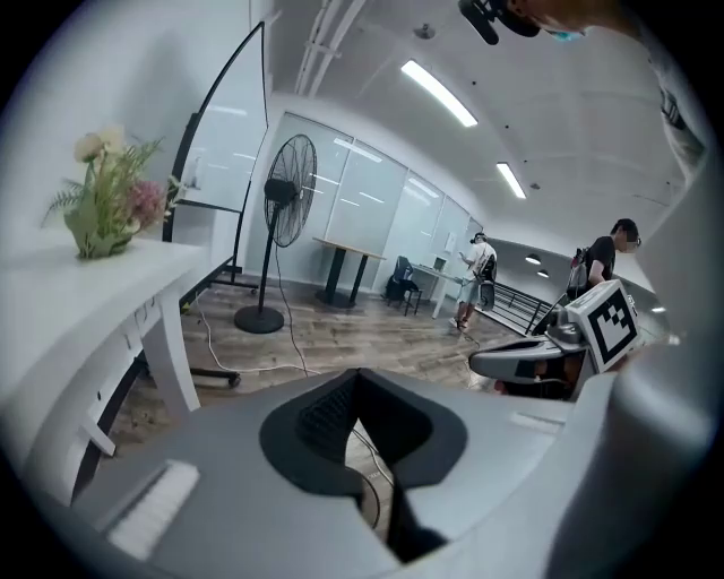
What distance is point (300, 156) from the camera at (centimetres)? roughly 99.4 cm
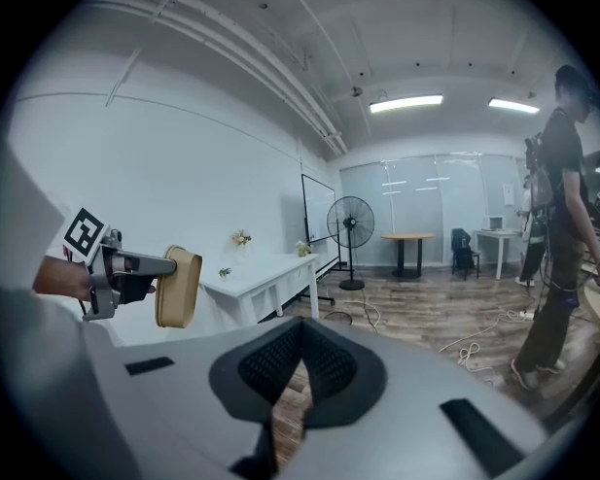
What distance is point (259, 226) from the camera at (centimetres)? roughly 157.2 cm
